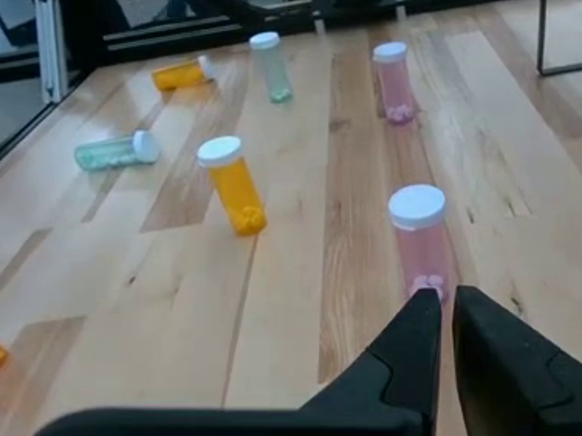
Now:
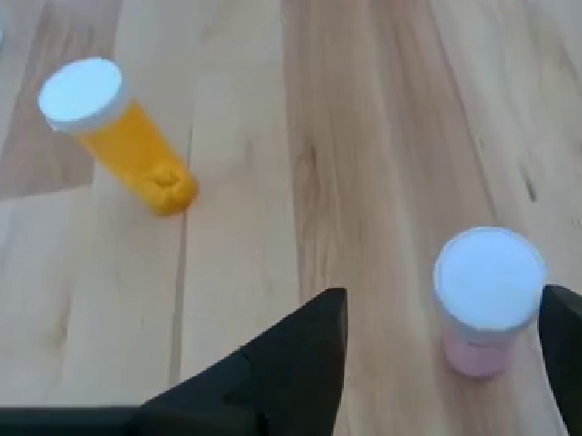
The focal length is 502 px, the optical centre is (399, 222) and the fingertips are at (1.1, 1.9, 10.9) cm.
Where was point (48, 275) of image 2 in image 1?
[170, 266]
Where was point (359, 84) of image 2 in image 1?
[372, 173]
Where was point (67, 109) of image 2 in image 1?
[212, 155]
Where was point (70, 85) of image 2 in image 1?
[214, 147]
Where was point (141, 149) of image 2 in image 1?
[241, 191]
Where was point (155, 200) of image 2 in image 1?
[240, 224]
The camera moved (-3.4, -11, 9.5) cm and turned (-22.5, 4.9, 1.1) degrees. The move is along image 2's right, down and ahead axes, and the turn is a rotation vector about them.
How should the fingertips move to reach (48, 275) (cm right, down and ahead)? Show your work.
Match in image 1: (170, 266)
Lens distortion: small
Without the rotation = (170, 266) rotated by (22.5, -4.9, -1.1) degrees = (103, 66)
Parallax in y = 66 − 275 = -209 px
Pixels from centre = 66 − 222 = -156 px
Depth = (focal length × move down − pixels from centre × move ahead) / parallax = (502 × (-11) − (-156) × 9.5) / (-209) = (-5522 − (-1482)) / (-209) = -4040 / (-209) = 19.3 cm
Right of the camera ≈ -13.7 cm
Down from the camera ≈ 2.1 cm
From the fingertips = (right, down, depth) − fingertips = (-13.7, 2.1, 19.3) − (1.1, 1.9, 10.9) = (-14.8, 0.2, 8.4) cm
If I closed now, would that point be between the fingertips? no
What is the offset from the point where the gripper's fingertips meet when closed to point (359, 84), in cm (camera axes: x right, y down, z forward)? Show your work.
Match in image 1: (372, 173)
Lens distortion: small
Without the rotation = (372, 173) rotated by (22.5, -4.9, -1.1) degrees = (319, -46)
Parallax in y = -46 − 84 = -130 px
Pixels from centre = -46 − 222 = -268 px
Depth = (focal length × move down − pixels from centre × move ahead) / parallax = (502 × (-11) − (-268) × 9.5) / (-130) = (-5522 − (-2546)) / (-130) = -2976 / (-130) = 22.9 cm
Right of the camera = (x − centre x) × depth / focal length = (359 − 399) × 22.9 / 502 = -1.8 cm
Down from the camera = (y − centre y) × depth / focal length = (84 − 222) × 22.9 / 502 = -6.3 cm
From the fingertips = (right, down, depth) − fingertips = (-1.8, -6.3, 22.9) − (1.1, 1.9, 10.9) = (-2.9, -8.2, 12.0) cm
If I closed now, would that point be between the fingertips? no
